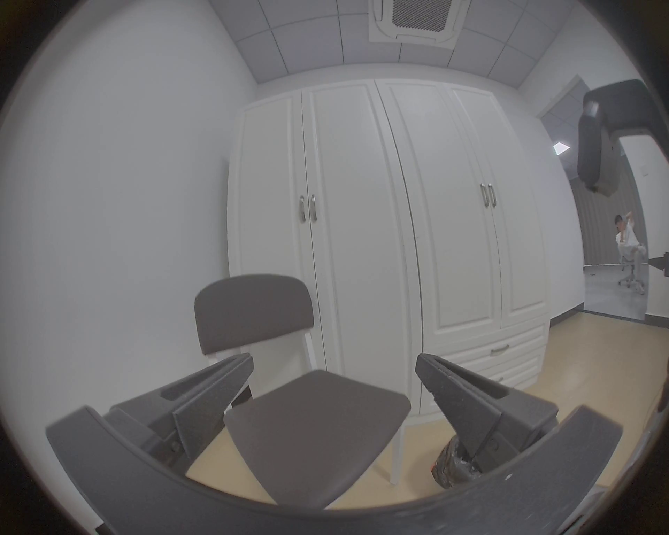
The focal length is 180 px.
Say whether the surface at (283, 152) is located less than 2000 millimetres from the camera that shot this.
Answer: yes
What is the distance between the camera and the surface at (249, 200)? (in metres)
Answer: I'd estimate 0.742 metres.
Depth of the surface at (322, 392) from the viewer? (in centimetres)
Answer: 46.4 centimetres.
